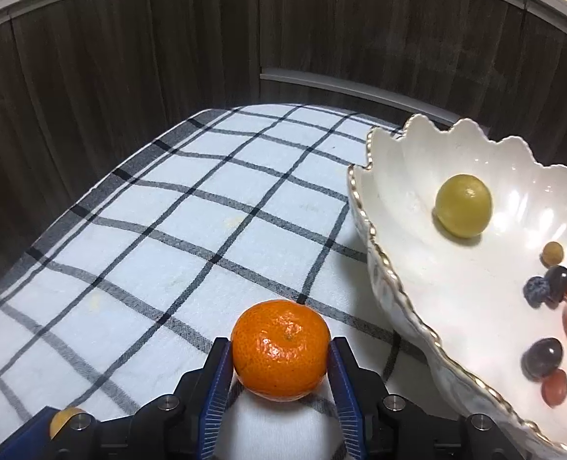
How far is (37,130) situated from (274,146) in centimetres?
66.0

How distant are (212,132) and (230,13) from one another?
556 mm

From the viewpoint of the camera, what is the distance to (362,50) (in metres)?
0.584

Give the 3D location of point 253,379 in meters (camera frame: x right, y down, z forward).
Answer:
(-0.011, 0.057, 0.105)

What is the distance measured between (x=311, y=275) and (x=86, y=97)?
0.813m

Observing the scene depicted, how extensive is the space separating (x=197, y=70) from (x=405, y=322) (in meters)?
0.903

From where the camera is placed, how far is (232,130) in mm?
322

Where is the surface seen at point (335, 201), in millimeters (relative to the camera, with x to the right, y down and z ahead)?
(42, -23, 243)

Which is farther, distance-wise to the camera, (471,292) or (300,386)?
(471,292)

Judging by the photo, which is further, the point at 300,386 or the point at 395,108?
the point at 395,108

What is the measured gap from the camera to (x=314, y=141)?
309 millimetres

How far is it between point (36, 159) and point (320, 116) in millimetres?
693

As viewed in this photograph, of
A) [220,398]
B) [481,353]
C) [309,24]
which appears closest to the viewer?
[220,398]

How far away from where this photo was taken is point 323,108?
1.254 feet

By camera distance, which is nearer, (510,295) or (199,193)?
(510,295)

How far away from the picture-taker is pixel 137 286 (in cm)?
17.7

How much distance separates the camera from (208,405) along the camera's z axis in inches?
2.87

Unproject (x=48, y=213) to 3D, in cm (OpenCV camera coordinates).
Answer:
(-63.7, -6.6, 64.8)

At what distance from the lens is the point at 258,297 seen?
0.177 metres

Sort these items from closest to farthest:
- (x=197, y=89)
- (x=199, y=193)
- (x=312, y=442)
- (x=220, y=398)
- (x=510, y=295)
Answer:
(x=220, y=398)
(x=312, y=442)
(x=510, y=295)
(x=199, y=193)
(x=197, y=89)

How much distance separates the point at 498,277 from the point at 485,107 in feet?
1.781

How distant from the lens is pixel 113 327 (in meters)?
0.155

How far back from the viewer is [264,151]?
0.956ft
